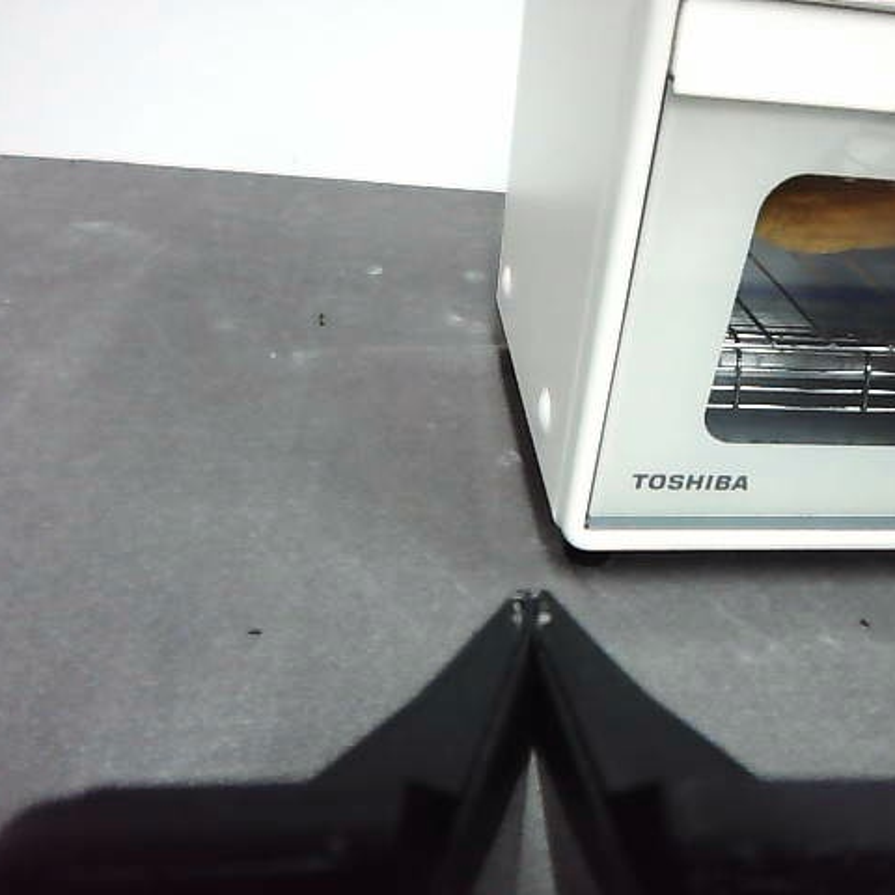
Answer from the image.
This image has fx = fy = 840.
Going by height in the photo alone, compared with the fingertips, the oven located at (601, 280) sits higher.
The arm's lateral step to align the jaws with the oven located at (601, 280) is 2 cm to the right.
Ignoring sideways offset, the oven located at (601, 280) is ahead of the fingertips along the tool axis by 14 cm.
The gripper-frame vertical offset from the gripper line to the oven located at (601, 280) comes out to 3 cm up.
